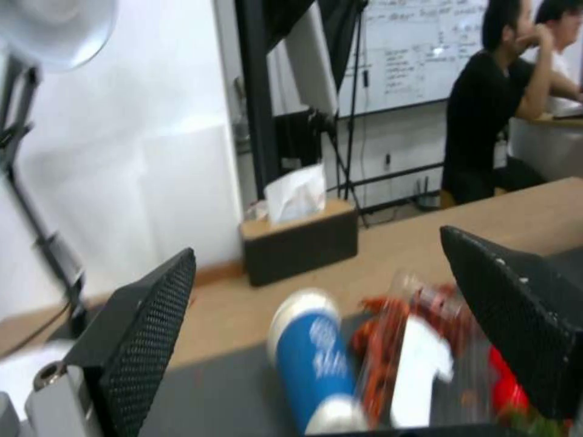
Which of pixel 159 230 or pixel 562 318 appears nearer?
pixel 562 318

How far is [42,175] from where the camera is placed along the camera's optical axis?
468mm

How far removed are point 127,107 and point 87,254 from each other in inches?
8.49

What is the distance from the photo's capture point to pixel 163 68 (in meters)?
0.514

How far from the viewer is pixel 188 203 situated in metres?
0.579

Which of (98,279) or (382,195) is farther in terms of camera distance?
(382,195)

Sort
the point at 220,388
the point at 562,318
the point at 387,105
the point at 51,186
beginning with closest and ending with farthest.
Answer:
the point at 562,318
the point at 220,388
the point at 51,186
the point at 387,105

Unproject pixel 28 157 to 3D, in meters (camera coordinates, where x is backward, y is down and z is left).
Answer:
(-0.457, -0.073, 0.405)

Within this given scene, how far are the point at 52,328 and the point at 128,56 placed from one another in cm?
36.1

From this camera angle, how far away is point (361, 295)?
1.631ft

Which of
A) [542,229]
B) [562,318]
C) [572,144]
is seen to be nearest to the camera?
[562,318]

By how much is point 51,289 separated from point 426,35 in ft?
9.067

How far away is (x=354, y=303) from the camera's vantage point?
485mm

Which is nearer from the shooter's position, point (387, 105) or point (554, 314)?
point (554, 314)

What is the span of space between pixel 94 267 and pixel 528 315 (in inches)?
24.44

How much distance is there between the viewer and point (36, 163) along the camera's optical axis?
461mm

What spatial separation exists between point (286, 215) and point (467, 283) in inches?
18.63

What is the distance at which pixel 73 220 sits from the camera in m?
0.510

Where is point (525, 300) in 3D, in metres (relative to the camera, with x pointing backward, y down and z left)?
(-0.077, 0.016, -0.062)

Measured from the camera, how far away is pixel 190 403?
364mm

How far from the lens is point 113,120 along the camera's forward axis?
18.91 inches

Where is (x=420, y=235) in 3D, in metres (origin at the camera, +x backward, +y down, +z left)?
(-0.633, 0.024, -0.282)

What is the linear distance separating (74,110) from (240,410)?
41.9 centimetres
